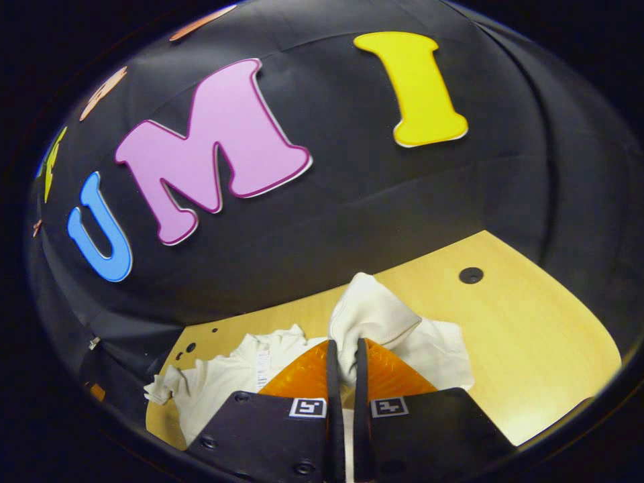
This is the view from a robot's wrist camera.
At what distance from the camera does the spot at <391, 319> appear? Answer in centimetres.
15.8 centimetres

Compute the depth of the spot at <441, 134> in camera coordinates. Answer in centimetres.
31.4 centimetres

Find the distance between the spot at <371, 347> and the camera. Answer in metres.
0.124 metres

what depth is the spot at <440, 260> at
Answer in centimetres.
45.5 centimetres

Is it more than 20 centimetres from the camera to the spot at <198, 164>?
Yes

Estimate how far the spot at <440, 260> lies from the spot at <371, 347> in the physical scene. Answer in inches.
16.3 inches

